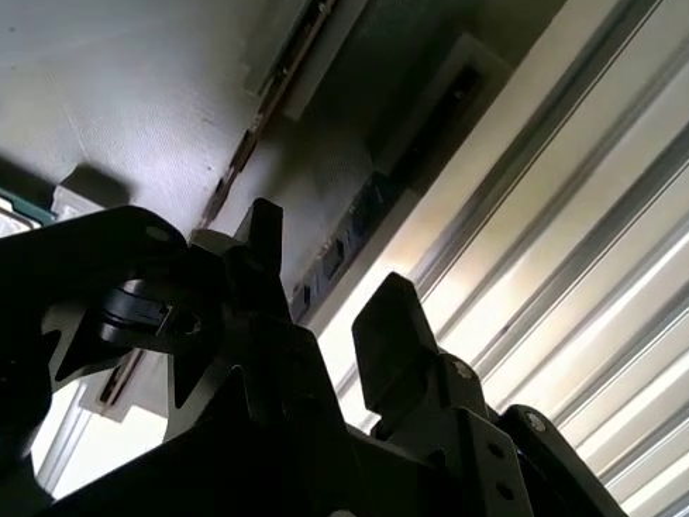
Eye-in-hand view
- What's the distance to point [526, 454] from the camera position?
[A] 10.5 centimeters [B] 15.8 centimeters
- A
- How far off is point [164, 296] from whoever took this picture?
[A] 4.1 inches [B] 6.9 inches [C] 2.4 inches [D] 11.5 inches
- A
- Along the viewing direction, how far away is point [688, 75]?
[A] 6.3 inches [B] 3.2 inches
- A
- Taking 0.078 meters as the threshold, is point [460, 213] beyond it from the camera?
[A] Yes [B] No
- A
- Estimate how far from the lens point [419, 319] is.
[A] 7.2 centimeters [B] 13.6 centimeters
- B
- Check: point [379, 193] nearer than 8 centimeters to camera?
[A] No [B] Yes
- A
